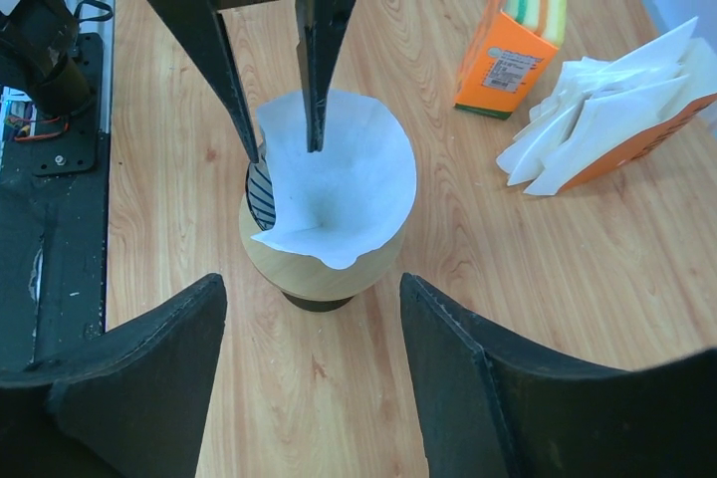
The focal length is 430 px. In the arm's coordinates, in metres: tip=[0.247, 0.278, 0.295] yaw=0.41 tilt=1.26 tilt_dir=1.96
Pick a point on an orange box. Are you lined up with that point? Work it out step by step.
Orange box: pixel (507, 59)
Going straight down, the gripper lands at: (296, 365)
Error right in the image ≈ 0.206 m
Error up in the image ≈ 0.283 m
Image right, in the arm's axes = (cos(yaw), sin(yaw)) = (cos(0.41), sin(0.41)) = (0.917, 0.399)
Image up, in the arm's axes = (-sin(yaw), cos(yaw)) = (-0.399, 0.917)
Move = error right × image right + error up × image up = 0.206 × (0.917, 0.399) + 0.283 × (-0.399, 0.917) = (0.076, 0.342) m
New position = tip + move = (0.247, 0.278) + (0.076, 0.342) = (0.323, 0.620) m
Distance to move = √(0.076² + 0.342²) = 0.350 m
Lined up (within 0.02 m)? 0.350 ≥ 0.02, so no
